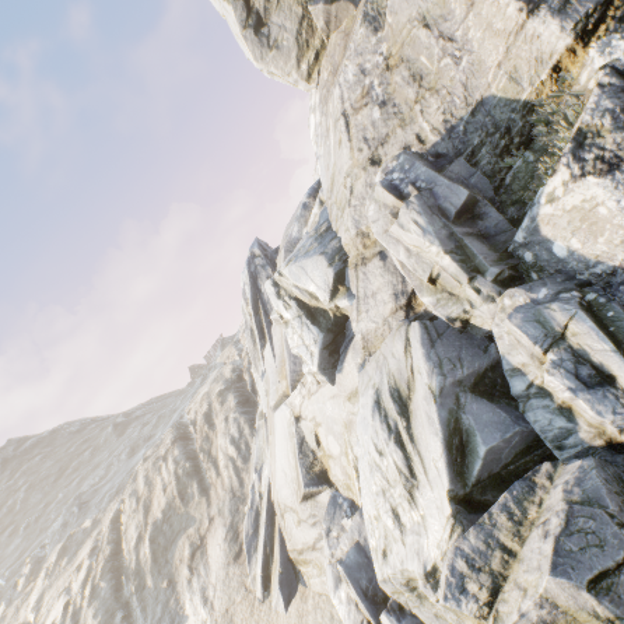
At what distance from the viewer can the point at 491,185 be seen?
958 cm

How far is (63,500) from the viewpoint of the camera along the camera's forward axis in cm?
6791

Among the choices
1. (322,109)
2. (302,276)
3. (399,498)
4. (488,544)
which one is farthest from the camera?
(322,109)

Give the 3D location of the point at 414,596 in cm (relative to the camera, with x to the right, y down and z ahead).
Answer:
(223, 626, 968)

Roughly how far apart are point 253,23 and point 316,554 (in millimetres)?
20128

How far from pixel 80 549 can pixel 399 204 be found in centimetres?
4870

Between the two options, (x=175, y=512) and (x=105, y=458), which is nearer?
(x=175, y=512)

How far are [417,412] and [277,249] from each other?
46.7 ft

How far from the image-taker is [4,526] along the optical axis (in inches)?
2935

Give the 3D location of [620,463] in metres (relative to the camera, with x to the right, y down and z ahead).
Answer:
(4.30, 2.14, 6.34)

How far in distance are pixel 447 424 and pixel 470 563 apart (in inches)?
97.6

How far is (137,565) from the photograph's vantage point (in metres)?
30.3

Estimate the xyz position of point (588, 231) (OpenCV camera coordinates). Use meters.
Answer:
(4.47, -1.29, 7.47)

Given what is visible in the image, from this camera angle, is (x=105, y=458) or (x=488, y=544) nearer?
(x=488, y=544)

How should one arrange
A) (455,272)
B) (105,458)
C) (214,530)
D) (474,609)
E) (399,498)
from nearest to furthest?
(474,609), (455,272), (399,498), (214,530), (105,458)

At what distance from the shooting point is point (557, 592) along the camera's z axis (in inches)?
195

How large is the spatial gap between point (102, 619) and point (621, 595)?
33625mm

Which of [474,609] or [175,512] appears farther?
[175,512]

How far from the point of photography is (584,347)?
713 cm

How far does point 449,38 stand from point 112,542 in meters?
41.6

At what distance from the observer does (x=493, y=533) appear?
674 cm

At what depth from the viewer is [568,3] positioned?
26.0 ft

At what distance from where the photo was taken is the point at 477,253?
28.8ft
